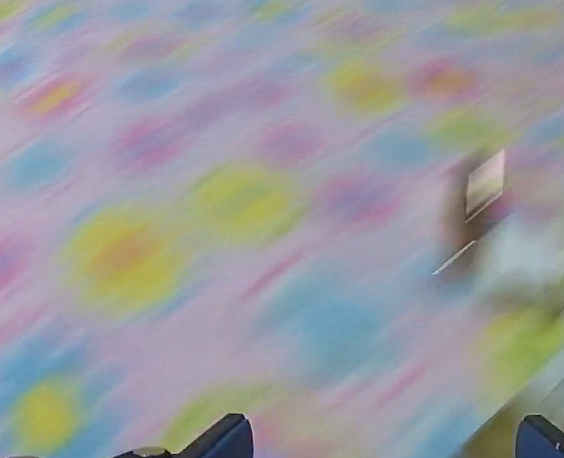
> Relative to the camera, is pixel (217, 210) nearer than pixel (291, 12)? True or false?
true
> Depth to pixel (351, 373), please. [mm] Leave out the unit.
212
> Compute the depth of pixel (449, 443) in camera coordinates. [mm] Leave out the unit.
191
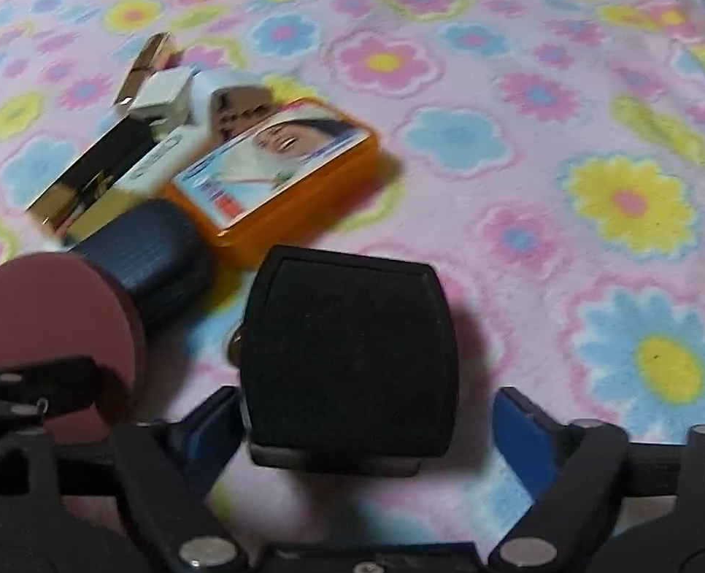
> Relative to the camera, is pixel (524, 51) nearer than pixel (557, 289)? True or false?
false
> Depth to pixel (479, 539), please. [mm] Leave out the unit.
150
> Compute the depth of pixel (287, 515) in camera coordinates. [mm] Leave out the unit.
161
